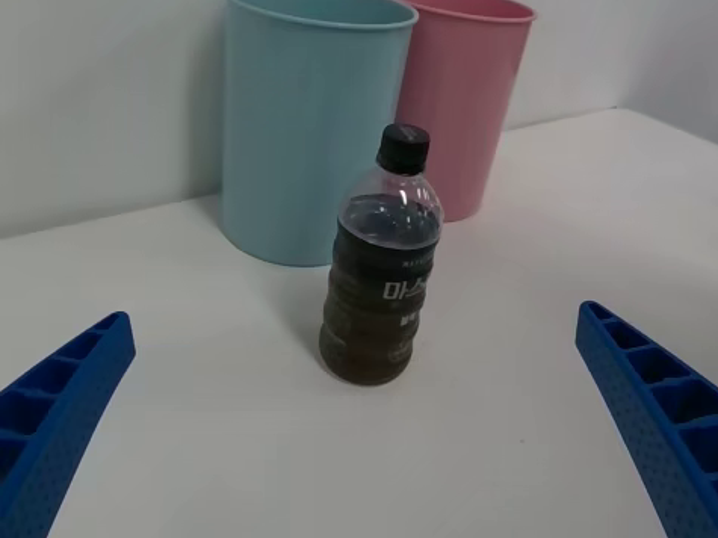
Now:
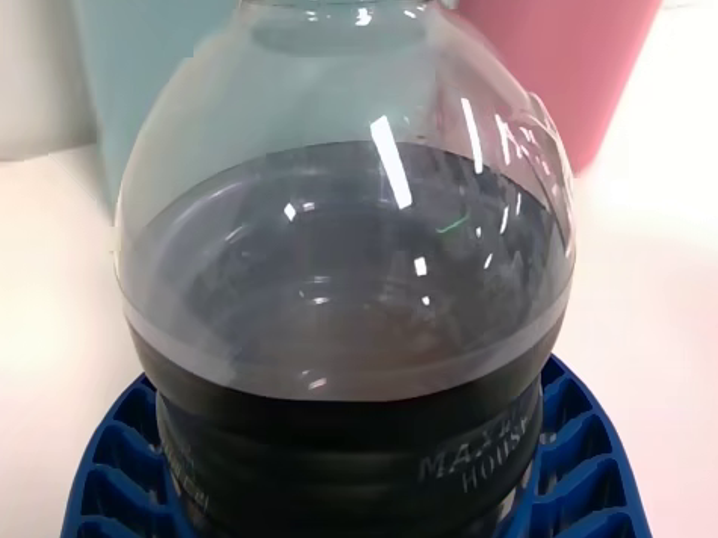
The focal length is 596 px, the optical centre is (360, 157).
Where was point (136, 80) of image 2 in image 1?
[257, 159]
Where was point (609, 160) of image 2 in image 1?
[486, 210]
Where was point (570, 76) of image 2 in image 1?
[453, 162]
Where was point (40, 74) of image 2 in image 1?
[182, 157]
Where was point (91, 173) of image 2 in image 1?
[203, 209]
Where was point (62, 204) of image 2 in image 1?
[193, 223]
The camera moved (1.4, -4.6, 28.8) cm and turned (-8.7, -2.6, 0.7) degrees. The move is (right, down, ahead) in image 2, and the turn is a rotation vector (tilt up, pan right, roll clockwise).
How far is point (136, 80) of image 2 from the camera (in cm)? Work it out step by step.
Same point in image 1: (257, 159)
Lens distortion: small
Corrected for the turn = (257, 159) rotated by (8.7, 2.6, -0.7) degrees = (283, 69)
Parallax in x = 283 − 136 = 147 px
Pixels from centre = 283 − 360 = -77 px
Depth = (focal length × move right − pixels from centre × move ahead) ÷ parallax = (596 × 1.4 − (-77) × 28.8) ÷ 147 = (834.4 − (-2217.6)) ÷ 147 = 3052 ÷ 147 = 20.8 cm
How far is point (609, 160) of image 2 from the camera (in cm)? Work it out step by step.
Same point in image 1: (486, 210)
Lens distortion: small
Corrected for the turn = (486, 210) rotated by (8.7, 2.6, -0.7) degrees = (514, 118)
Parallax in x = 514 − 609 = -95 px
Pixels from centre = 514 − 360 = 154 px
Depth = (focal length × move right − pixels from centre × move ahead) ÷ parallax = (596 × 1.4 − 154 × 28.8) ÷ (-95) = (834.4 − 4435.2) ÷ (-95) = -3600.8 ÷ (-95) = 37.9 cm
